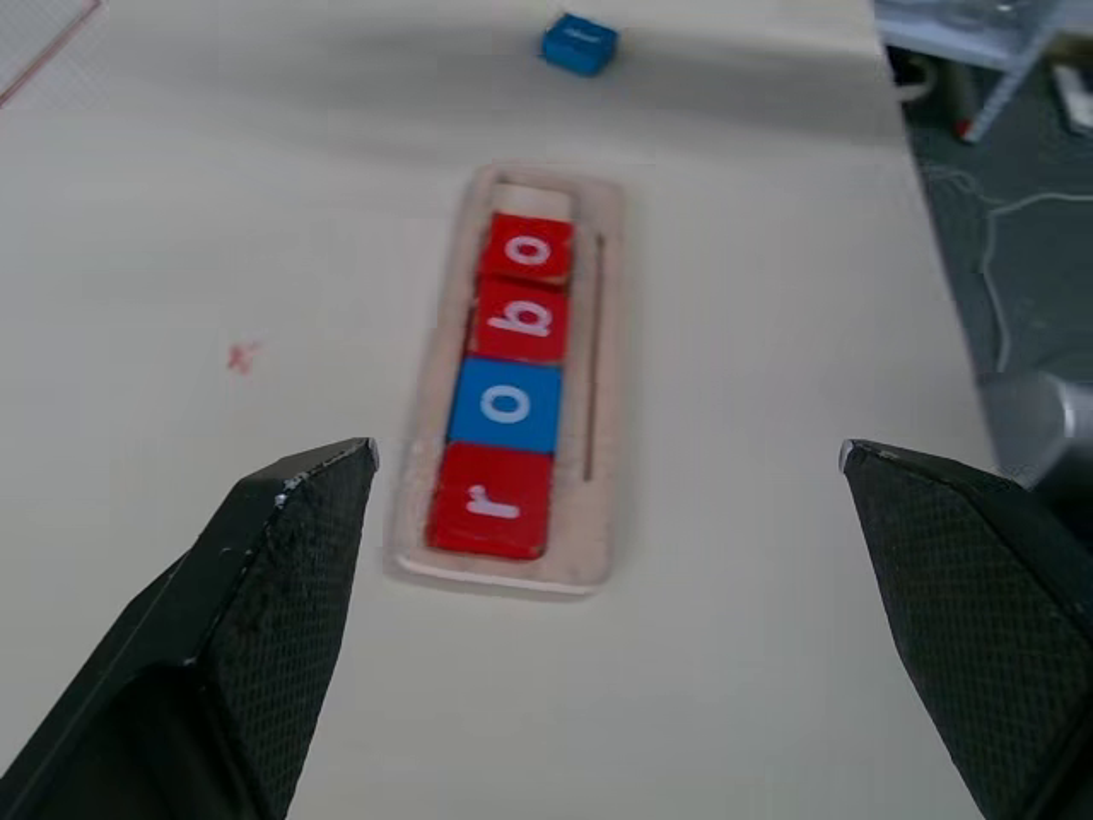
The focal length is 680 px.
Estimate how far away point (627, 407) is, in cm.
21.7
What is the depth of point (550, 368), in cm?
21.4
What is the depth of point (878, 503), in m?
0.092
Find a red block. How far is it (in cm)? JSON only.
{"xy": [490, 499], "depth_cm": 18.7}
